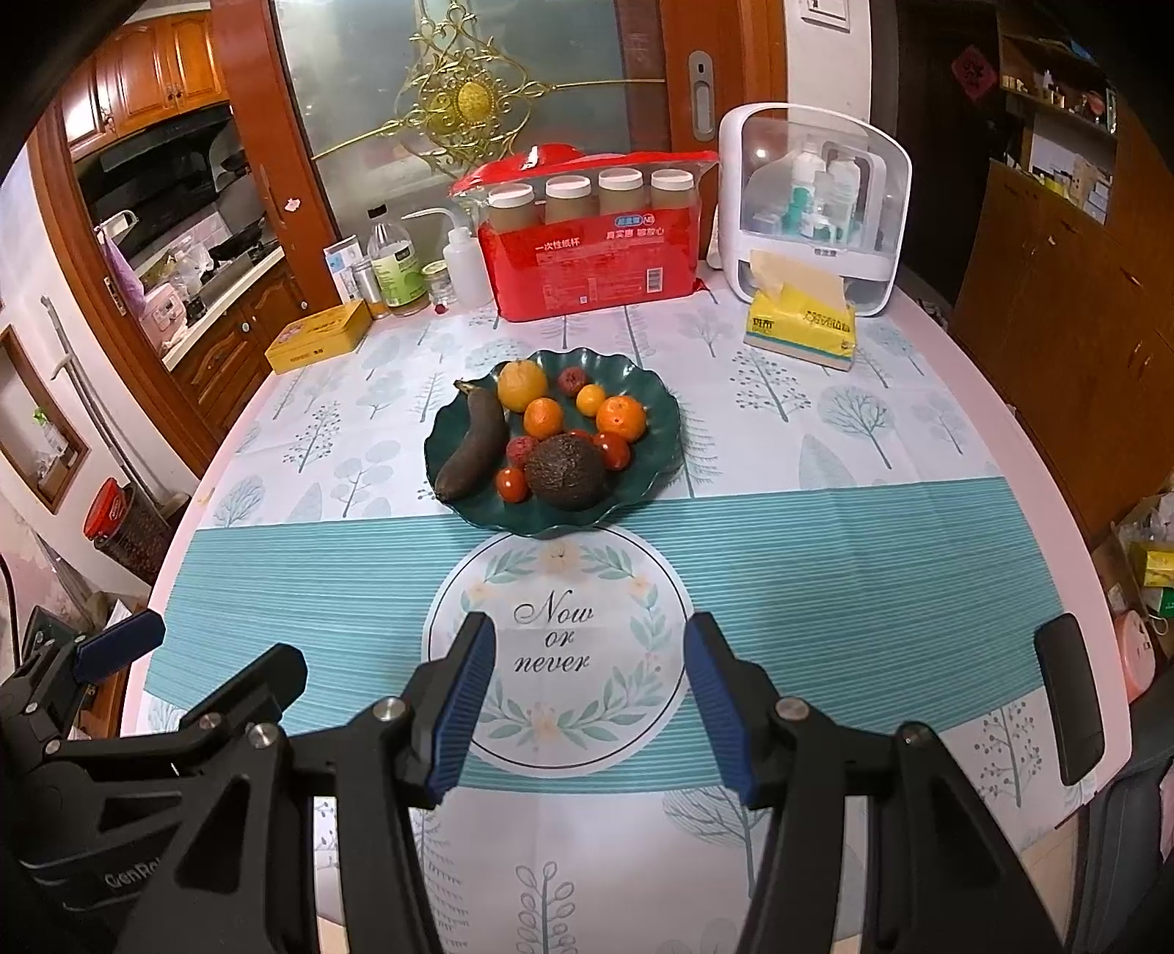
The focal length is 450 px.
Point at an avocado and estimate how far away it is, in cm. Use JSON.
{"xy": [564, 469], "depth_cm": 33.3}
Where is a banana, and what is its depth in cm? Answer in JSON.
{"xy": [474, 452], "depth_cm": 38.8}
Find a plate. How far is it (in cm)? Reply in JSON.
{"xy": [660, 454], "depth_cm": 38.1}
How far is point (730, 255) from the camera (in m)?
0.53
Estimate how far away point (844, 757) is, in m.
0.06
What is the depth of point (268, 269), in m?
1.30
